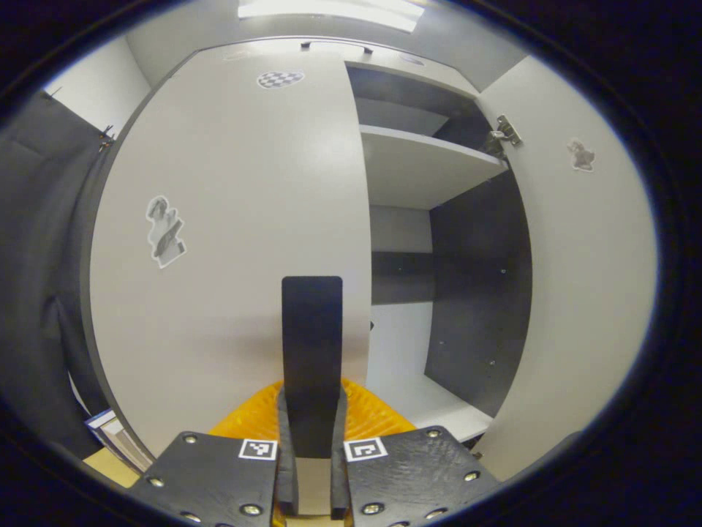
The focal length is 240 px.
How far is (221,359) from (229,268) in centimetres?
9.0

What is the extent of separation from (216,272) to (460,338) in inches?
18.12

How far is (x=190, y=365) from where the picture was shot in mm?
151

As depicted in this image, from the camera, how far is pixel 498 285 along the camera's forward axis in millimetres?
339

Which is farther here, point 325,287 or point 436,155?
point 436,155

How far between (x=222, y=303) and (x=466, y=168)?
0.40 meters

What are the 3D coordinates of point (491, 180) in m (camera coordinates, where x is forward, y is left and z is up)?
(0.336, -0.257, 0.161)

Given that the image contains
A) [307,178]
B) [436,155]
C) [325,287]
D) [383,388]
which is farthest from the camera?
[383,388]

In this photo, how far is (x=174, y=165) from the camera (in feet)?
0.53

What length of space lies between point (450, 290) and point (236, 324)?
17.56 inches

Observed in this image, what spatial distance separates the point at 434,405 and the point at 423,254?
0.39 m

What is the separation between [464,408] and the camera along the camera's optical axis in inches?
13.20

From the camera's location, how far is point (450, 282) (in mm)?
485

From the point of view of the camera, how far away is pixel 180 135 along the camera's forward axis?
16.1 cm

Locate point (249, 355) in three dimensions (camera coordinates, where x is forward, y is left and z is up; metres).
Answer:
(0.165, 0.080, -0.086)

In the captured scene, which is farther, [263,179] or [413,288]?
[413,288]

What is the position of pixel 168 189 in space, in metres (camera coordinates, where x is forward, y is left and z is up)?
(0.158, 0.166, 0.082)

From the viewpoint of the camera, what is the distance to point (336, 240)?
7.36 inches

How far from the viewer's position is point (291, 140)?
18.4 cm

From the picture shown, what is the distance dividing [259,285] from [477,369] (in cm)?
41.8

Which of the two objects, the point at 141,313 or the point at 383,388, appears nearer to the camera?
the point at 141,313

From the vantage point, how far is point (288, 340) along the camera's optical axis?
0.12m

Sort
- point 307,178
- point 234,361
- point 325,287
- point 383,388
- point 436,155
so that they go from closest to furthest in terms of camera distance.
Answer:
1. point 325,287
2. point 234,361
3. point 307,178
4. point 436,155
5. point 383,388
